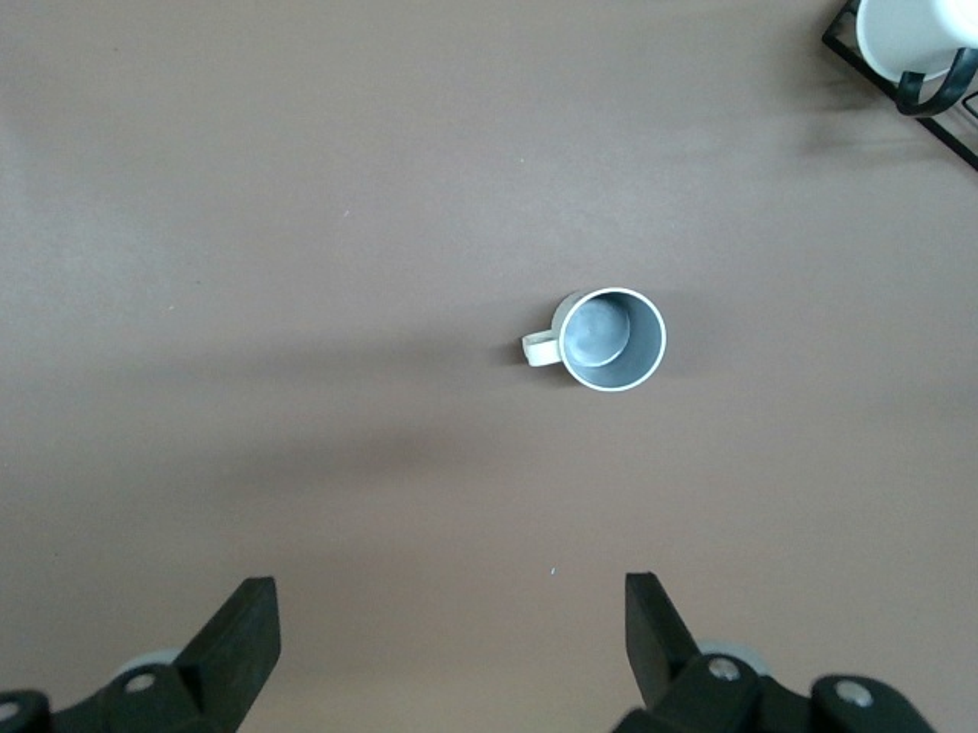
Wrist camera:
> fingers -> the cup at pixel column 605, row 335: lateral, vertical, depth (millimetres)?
The fingertips will meet the cup at pixel column 605, row 335 after a gripper-frame move of 120 millimetres to the right, 46 millimetres up and 395 millimetres forward.
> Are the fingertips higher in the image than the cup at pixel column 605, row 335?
No.
